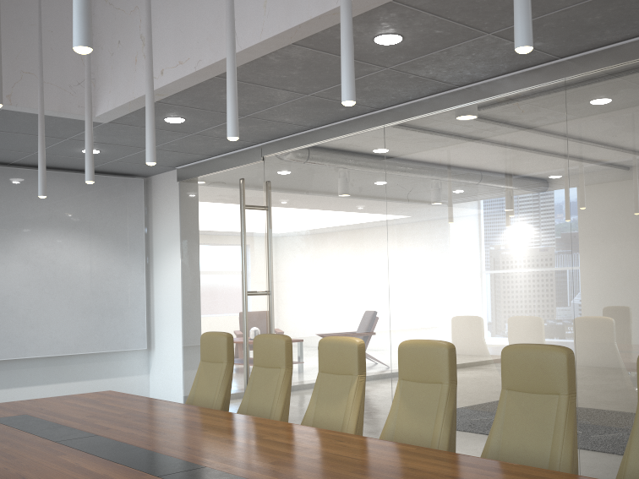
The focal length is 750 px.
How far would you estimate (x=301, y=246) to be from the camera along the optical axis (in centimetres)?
837

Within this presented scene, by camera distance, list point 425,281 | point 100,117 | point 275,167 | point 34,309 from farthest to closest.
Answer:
point 34,309, point 275,167, point 100,117, point 425,281

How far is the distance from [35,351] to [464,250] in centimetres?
607

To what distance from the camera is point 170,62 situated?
6.30 m

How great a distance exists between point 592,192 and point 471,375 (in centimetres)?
191

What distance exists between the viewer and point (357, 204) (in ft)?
25.2

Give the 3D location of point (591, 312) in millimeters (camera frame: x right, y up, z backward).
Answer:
(2077, -562, -5671)

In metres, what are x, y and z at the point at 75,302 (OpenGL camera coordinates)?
(-3.30, -0.86, -10.20)

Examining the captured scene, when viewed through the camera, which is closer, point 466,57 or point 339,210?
point 466,57

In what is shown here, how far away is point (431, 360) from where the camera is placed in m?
4.55

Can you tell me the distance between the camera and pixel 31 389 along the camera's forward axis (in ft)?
32.6

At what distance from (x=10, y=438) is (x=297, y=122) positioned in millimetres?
4476

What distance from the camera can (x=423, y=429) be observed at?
4480 millimetres

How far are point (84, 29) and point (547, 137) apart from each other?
421cm

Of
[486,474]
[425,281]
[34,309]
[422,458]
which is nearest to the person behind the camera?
[486,474]

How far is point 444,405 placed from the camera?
4.42 metres

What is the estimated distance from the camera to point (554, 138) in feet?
19.6

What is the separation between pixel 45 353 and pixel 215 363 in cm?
445

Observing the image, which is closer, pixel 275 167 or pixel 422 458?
pixel 422 458

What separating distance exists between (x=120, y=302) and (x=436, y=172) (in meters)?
5.58

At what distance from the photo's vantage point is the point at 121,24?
7007 millimetres

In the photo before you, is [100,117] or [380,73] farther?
[100,117]

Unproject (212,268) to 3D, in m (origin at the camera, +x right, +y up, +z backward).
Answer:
(-1.39, -0.37, -9.75)
